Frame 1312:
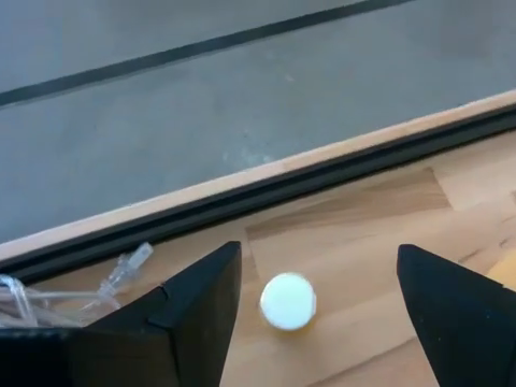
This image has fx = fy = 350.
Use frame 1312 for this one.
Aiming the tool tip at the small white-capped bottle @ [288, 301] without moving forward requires 1.0 cm left and 5.0 cm down.
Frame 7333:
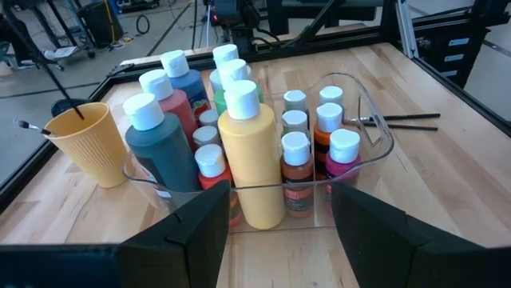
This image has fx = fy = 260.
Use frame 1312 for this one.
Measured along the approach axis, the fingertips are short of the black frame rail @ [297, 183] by 17.6 cm.
